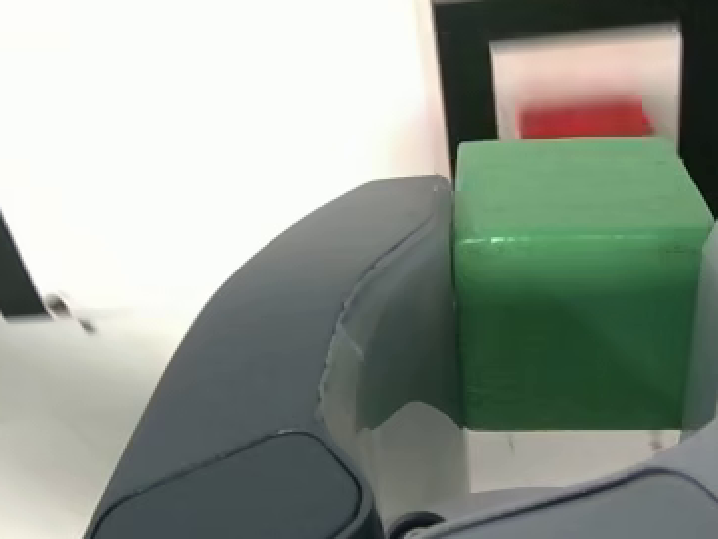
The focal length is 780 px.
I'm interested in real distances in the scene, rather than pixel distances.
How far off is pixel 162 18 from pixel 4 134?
0.249ft

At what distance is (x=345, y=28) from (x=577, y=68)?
0.254 feet

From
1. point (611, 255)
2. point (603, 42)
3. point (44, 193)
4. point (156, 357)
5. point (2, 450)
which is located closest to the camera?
point (611, 255)

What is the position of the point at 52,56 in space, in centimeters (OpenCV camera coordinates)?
(-10.2, -7.2, 27.2)

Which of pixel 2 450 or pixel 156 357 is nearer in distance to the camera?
pixel 156 357

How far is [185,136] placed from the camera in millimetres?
280

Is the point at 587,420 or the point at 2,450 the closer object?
the point at 587,420

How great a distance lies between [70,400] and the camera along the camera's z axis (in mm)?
353

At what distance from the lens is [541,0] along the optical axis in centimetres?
23.9

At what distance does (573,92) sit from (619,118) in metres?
0.020

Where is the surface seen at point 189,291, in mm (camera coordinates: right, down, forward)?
(-65, 8, 315)

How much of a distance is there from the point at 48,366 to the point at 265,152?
14.3cm

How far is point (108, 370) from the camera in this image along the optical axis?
1.118ft

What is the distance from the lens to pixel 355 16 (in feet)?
0.821

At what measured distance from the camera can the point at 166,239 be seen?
304 mm

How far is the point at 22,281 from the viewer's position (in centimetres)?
32.2

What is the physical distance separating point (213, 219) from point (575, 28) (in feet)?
0.481

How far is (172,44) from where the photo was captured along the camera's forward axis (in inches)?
10.38

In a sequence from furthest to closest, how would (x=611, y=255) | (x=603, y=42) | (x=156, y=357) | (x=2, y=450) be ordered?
(x=2, y=450) > (x=156, y=357) > (x=603, y=42) > (x=611, y=255)

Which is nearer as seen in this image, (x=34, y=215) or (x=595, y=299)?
(x=595, y=299)

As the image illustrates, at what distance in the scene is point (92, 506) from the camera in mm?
386

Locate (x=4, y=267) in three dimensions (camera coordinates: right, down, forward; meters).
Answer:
(-0.137, -0.001, 0.320)

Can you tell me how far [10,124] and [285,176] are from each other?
9.8 centimetres
